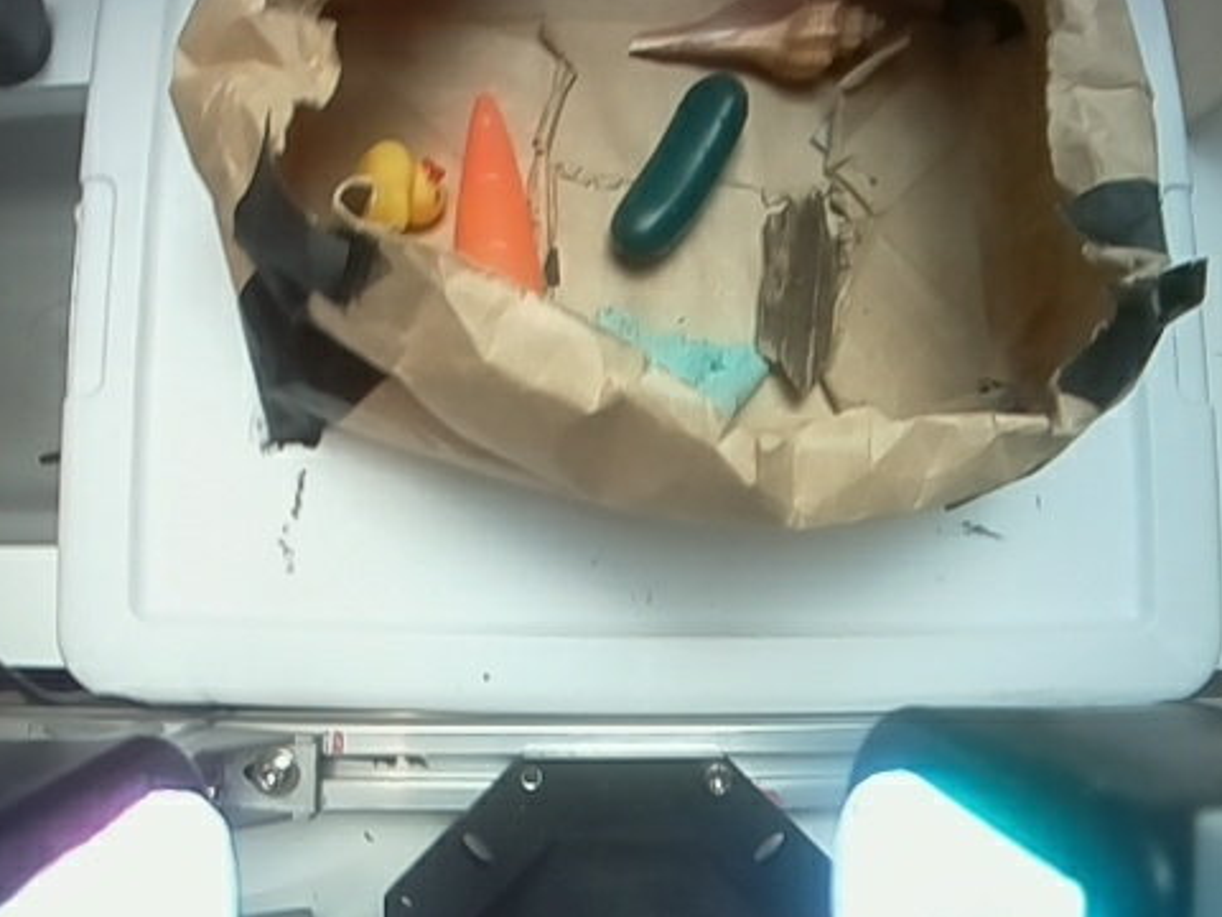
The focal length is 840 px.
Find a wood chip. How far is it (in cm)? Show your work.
Position in the image: (805, 296)
Edge pixels: (791, 385), (805, 194)
Apparent span = sqrt((805 - 791)^2 + (385 - 194)^2) = 192 px
Actual span: about 7.1 cm
Distance = focal length * actual span / apparent span = 840 * 7.1 / 192 = 31.1 cm
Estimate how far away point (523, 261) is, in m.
0.28
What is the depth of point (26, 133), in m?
0.32
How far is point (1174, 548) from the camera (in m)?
0.29
